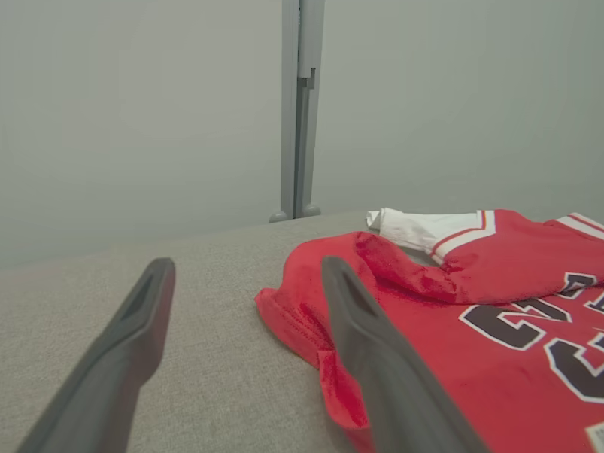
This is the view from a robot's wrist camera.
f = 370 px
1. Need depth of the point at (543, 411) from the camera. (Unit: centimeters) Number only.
20.2
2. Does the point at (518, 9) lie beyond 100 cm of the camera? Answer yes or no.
no
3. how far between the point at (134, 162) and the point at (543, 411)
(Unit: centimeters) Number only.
57.5
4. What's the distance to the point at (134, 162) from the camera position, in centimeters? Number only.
57.3
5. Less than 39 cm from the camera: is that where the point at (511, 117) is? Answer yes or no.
no
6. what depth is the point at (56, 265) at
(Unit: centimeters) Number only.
32.8
